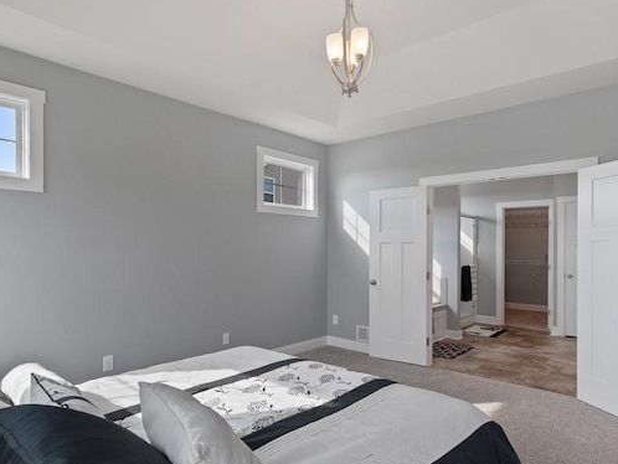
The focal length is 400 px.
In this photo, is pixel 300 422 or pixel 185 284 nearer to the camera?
pixel 300 422

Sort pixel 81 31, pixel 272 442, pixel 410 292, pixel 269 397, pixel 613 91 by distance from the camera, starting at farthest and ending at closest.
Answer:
pixel 410 292 → pixel 613 91 → pixel 81 31 → pixel 269 397 → pixel 272 442

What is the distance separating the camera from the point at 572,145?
12.5 feet

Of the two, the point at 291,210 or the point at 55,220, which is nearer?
the point at 55,220

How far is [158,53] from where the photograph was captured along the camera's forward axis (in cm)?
317

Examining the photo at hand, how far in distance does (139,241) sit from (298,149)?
2453 mm

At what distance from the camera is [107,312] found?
11.1 ft

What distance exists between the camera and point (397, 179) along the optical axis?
5004 millimetres

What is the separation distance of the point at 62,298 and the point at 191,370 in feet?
5.05

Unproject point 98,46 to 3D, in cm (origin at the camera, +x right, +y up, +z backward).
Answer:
(-151, 133, -298)

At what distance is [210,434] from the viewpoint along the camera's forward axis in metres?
1.00

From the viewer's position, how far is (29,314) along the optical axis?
2.96 meters

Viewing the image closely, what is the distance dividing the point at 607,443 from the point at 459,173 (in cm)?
280

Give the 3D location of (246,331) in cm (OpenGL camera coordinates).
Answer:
(-71, -114, -449)

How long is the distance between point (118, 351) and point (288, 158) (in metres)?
2.95

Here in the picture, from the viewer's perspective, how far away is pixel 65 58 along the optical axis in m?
3.16

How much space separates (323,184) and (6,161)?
3.59 metres

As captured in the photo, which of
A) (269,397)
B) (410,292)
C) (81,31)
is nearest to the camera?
(269,397)

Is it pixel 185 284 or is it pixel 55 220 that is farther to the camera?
pixel 185 284

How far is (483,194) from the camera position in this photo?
24.7ft

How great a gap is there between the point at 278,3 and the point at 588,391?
410 centimetres

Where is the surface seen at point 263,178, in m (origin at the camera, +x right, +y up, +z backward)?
(-0.54, 0.63, -4.83)

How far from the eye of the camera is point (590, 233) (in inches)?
139
